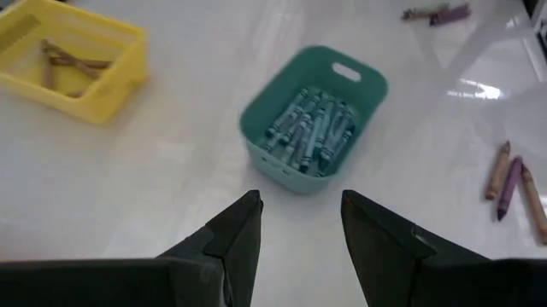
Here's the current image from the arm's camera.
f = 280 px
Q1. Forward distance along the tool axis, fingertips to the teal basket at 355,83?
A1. 23.4 cm

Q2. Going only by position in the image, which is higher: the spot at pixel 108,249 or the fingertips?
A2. the fingertips

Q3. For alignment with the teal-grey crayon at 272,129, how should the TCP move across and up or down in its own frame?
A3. 1.5 cm to the left; 2.1 cm down

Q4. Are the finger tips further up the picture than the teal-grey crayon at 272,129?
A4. no

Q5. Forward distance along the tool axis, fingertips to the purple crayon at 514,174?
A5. 18.6 cm

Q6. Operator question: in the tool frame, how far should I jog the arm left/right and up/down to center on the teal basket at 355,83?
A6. 8.2 cm to the right; 2.5 cm up

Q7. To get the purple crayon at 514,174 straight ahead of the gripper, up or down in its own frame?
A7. down

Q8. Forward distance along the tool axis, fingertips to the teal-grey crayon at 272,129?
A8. 20.0 cm

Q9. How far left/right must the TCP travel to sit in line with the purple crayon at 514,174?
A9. 25.6 cm to the right

